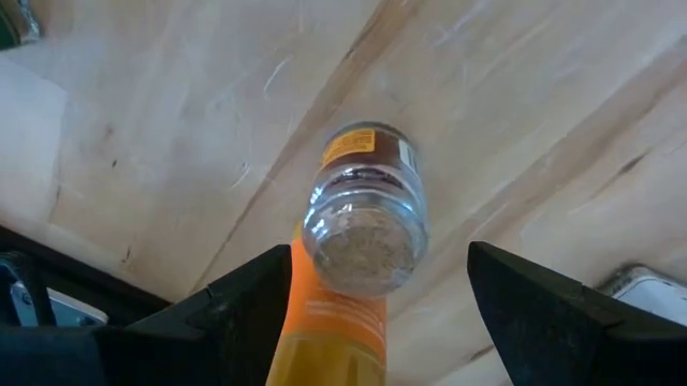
> Between the surface at 173,80 and the surface at 525,231, how much farther out is the latter? Answer in a sentence.
The depth gap between the surface at 173,80 and the farther surface at 525,231 is 26 mm.
> the surface at 590,233 further than 400 mm from cam
Answer yes or no.
no
> distance camera the surface at 61,91
Answer in a sentence.
Along the camera's viewing axis, the surface at 61,91 is 147 mm out.
> camera to the surface at 514,327 distance pls
Answer in a sentence.
The camera sees the surface at 514,327 at a depth of 80 mm.
> Could you estimate how far the surface at 585,256 is from the camera? Tell me briefly.
The camera depth at the surface at 585,256 is 172 mm.
> How far are the surface at 173,80 and the surface at 590,233 from each other? Answer in a sentence.
Measured point to point, the surface at 173,80 and the surface at 590,233 are 199 mm apart.
